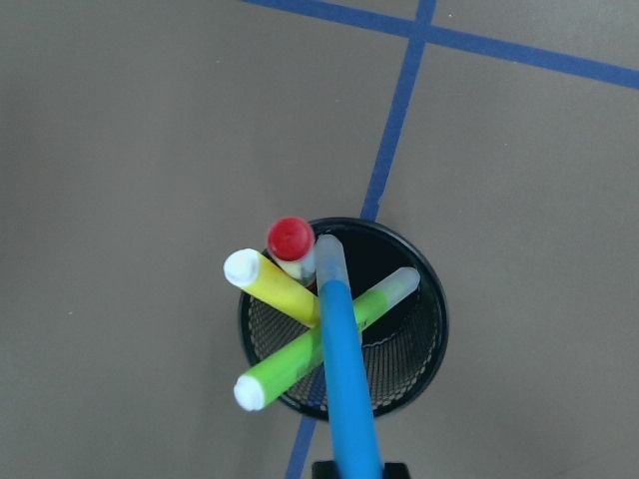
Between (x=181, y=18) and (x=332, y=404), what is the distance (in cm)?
26.0

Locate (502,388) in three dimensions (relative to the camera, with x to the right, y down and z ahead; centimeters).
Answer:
(11.2, 9.3, 28.3)

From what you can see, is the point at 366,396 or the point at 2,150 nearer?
the point at 366,396

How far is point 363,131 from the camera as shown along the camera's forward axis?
283 mm

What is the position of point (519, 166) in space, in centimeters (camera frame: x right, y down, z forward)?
(11.8, -4.2, 27.2)

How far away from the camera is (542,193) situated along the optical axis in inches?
10.66

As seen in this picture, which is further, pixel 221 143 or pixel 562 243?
pixel 221 143

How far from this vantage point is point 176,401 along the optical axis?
315 millimetres

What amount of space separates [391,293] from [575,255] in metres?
0.133

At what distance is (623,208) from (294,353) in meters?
0.216

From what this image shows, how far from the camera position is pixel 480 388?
0.285 m

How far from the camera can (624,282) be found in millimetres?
268

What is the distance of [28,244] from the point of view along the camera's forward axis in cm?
32.2

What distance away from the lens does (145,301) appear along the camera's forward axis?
0.312 metres

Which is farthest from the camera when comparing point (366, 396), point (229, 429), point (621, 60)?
point (229, 429)

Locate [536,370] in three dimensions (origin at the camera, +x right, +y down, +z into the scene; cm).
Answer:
(13.2, 8.1, 27.9)

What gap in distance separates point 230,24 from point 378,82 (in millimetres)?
101

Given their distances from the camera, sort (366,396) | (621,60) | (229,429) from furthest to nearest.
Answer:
(229,429), (621,60), (366,396)

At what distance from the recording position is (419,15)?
0.895 ft

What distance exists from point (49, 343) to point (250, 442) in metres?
0.158

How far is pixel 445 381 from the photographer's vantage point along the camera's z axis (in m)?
0.287

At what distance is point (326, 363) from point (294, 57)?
0.201 metres

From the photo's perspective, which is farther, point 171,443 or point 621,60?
point 171,443
